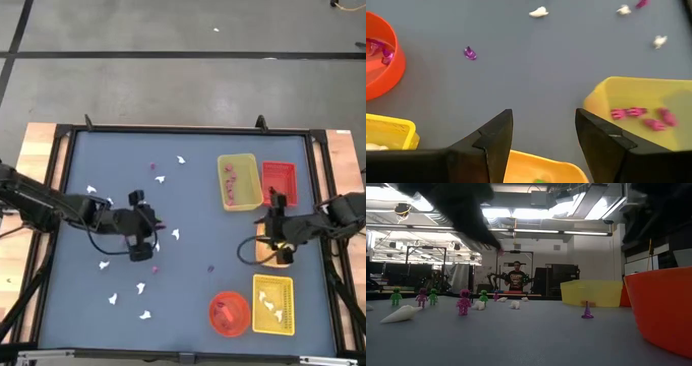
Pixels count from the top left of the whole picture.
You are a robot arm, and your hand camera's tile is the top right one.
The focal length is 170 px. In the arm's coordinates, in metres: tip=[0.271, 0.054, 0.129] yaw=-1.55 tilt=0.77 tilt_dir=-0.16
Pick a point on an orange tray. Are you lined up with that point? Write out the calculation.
Orange tray: at (539, 170)
Spot straight below the gripper: (519, 140)
Gap right in the image ≈ 0.027 m
Gap up in the image ≈ -0.038 m
Image right, in the arm's axes = (cos(yaw), sin(yaw)) = (cos(-1.55), sin(-1.55)) = (0.021, -1.000)
Image up, in the arm's axes = (-sin(yaw), cos(yaw)) = (1.000, 0.021)
Move = gap right × image right + gap up × image up = 0.027 × (0.021, -1.000) + (-0.038) × (1.000, 0.021) = (-0.037, -0.028) m
Goal = tip + move = (0.271, 0.054) + (-0.037, -0.028) = (0.234, 0.026) m
Distance to move = √((-0.037)² + (-0.028)²) = 0.046 m
Lined up (within 0.02 m)? 0.046 ≥ 0.02, so no
